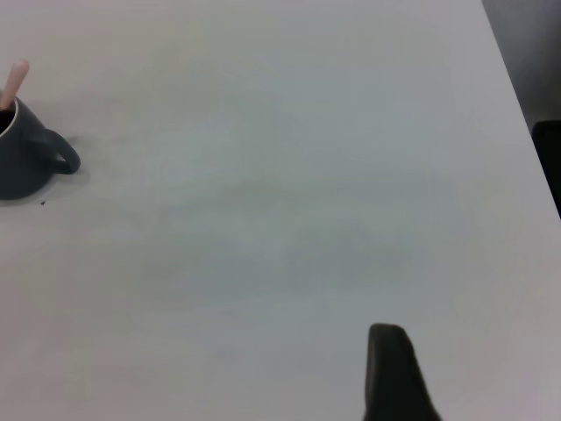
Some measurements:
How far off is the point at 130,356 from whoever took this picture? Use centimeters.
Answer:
Looks like 47.5cm.
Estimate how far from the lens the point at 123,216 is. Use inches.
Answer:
21.5in from the camera.
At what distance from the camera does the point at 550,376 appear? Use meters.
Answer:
The camera is 0.462m from the point at 550,376.
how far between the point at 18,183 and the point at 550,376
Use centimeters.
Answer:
53.2cm
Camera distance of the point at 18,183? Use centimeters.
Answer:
54.8cm or so.
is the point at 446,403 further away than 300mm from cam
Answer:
Yes
